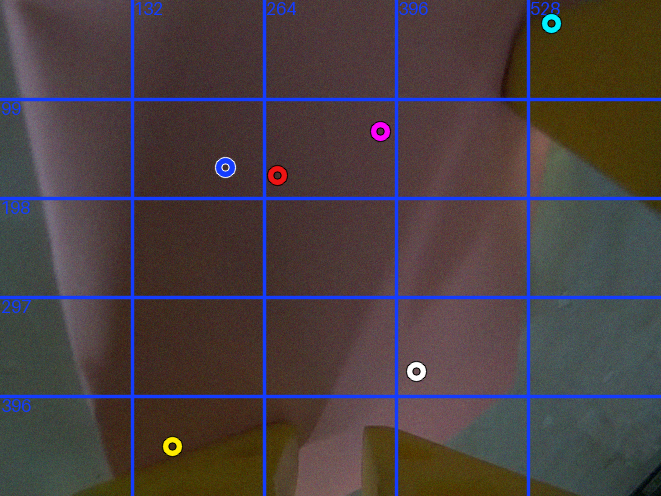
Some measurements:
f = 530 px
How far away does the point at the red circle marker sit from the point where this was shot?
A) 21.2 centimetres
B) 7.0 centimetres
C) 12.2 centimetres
B) 7.0 centimetres
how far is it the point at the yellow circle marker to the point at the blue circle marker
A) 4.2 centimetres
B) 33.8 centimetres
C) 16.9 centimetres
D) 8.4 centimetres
A) 4.2 centimetres
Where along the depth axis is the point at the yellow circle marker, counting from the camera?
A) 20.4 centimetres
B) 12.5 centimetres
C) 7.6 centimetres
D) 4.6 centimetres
C) 7.6 centimetres
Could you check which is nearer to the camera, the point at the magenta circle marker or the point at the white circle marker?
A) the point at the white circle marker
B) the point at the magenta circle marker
B) the point at the magenta circle marker
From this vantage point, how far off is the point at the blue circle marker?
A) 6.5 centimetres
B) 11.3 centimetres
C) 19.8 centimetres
A) 6.5 centimetres
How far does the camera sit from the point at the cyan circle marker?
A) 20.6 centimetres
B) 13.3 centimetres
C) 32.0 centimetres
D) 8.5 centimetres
D) 8.5 centimetres
